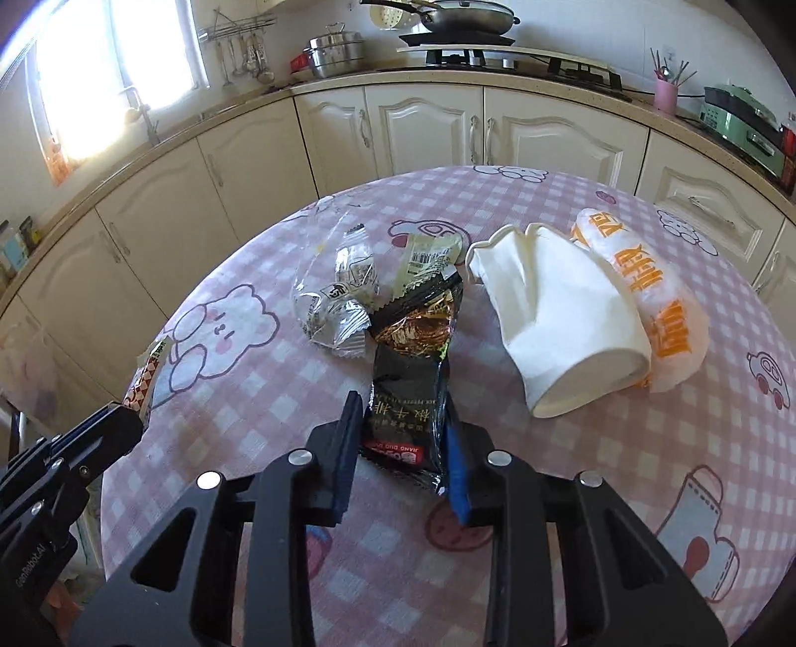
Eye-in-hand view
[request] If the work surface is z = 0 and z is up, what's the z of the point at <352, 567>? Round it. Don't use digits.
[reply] Zero centimetres.
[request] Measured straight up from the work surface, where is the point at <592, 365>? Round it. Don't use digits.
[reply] Five centimetres.
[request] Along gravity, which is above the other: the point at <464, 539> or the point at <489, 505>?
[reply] The point at <489, 505>.
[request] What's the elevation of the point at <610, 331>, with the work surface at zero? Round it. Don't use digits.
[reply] Five centimetres.
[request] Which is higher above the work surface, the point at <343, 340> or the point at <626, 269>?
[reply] The point at <626, 269>.
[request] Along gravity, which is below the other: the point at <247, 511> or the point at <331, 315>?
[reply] The point at <331, 315>.
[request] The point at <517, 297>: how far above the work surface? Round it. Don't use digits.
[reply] Three centimetres.
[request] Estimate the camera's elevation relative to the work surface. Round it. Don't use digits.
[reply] Twelve centimetres.
